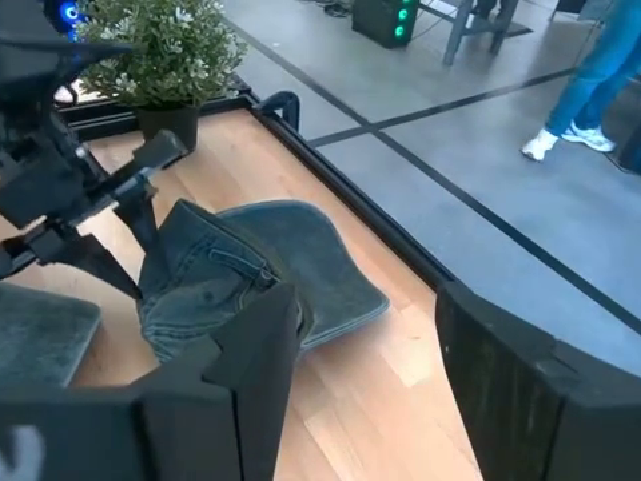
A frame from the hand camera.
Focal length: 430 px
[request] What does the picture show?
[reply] It shows a dark cap on a wooden surface between robotic grippers, with a potted plant and a person's legs in the background.
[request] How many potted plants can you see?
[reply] One potted plant.
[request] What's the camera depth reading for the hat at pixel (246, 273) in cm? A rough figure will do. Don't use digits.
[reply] forty-two centimetres
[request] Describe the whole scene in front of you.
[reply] A dark denim-like cap lies on a light wooden surface, with a black robotic gripper reaching in from the left and your own dark gripper jaws at the bottom. A potted plant with small pale flowers stands near the edge of the surface. Beyond it is a grey floor with dark lines, where a person in blue trousers and white shoes is standing.
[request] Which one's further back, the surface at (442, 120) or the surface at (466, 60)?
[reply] the surface at (466, 60)
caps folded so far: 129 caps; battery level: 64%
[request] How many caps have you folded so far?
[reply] I have folded 129 caps so far.
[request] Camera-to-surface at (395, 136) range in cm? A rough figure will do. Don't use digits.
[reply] two hundred forty-nine centimetres
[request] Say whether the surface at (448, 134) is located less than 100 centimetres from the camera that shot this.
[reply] no
